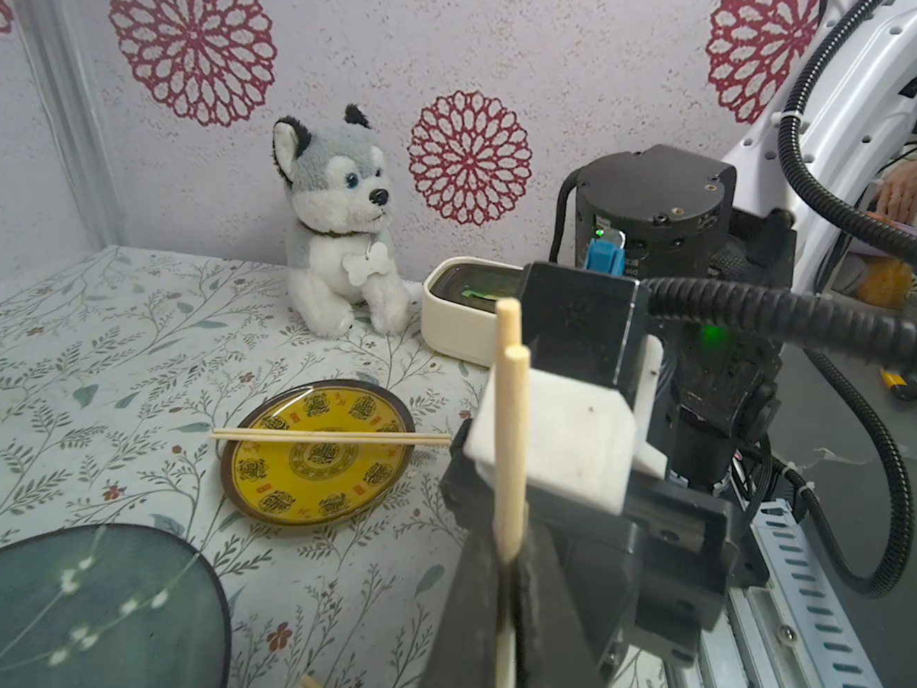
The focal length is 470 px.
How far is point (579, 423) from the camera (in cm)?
9.6
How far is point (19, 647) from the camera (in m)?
0.256
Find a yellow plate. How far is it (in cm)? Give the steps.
Pixel: (288, 482)
Edge pixels: (224, 452), (410, 452)
Apparent size = 410 - 224 = 186 px
Real size ≈ 15.0 cm
Distance from the camera = focal length * real size / apparent size = 470 * 15.0 / 186 = 37.9 cm
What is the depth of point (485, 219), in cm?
68.2
